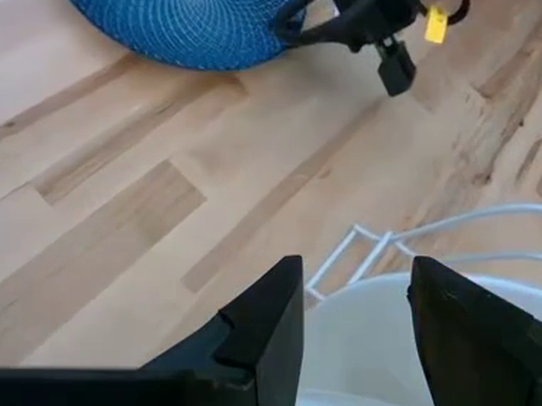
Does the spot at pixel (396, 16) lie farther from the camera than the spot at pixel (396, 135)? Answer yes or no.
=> no
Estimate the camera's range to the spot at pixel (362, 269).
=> 36.4 centimetres
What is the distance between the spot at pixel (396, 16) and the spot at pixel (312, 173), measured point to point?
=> 13.9 centimetres
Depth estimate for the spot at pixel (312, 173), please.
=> 38.8 centimetres
